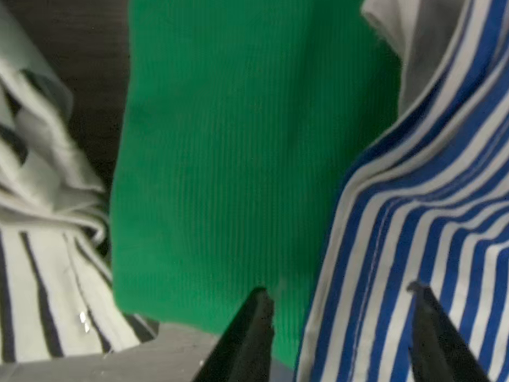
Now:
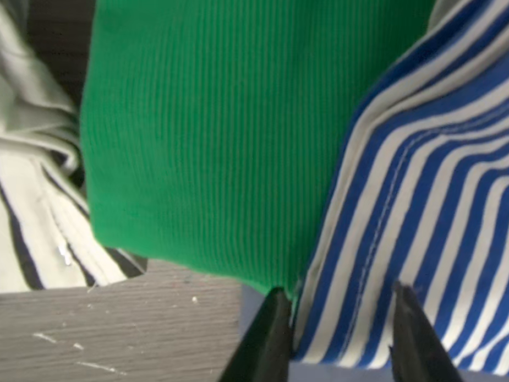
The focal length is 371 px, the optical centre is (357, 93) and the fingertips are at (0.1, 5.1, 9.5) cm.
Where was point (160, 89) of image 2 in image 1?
[178, 170]
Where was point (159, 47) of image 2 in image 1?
[178, 135]
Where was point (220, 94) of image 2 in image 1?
[229, 172]
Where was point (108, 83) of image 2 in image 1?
[135, 167]
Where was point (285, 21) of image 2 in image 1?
[281, 110]
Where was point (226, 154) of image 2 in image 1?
[232, 223]
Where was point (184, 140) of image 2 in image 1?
[198, 213]
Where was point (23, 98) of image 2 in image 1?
[66, 183]
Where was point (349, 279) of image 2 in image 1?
[346, 329]
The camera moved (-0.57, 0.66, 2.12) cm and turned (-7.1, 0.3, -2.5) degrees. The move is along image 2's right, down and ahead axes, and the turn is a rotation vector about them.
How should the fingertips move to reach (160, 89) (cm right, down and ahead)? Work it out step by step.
In image 1: (178, 170)
Lens distortion: small, but non-square pixels can throw off triangulation
Depth by eye ≈ 9.7 cm
Right of the camera = (x - centre x) * depth / focal length = (160 - 357) * 9.7 / 371 = -5.2 cm
Down from the camera = (y - centre y) * depth / focal length = (89 - 93) * 9.7 / 371 = -0.1 cm
From the fingertips = (right, down, depth) - fingertips = (-5.2, -0.1, 9.7) - (0.1, 5.1, 9.5) = (-5.3, -5.2, 0.2) cm
If I closed now, would that point be between the fingertips? no
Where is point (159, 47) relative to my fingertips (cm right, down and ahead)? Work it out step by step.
In image 1: (178, 135)
Lens distortion: small, but non-square pixels can throw off triangulation
Depth by eye ≈ 9.8 cm
Right of the camera = (x - centre x) * depth / focal length = (159 - 357) * 9.8 / 371 = -5.2 cm
Down from the camera = (y - centre y) * depth / focal length = (47 - 93) * 9.8 / 371 = -1.2 cm
From the fingertips = (right, down, depth) - fingertips = (-5.2, -1.2, 9.8) - (0.1, 5.1, 9.5) = (-5.3, -6.3, 0.3) cm
If I closed now, would that point be between the fingertips? no
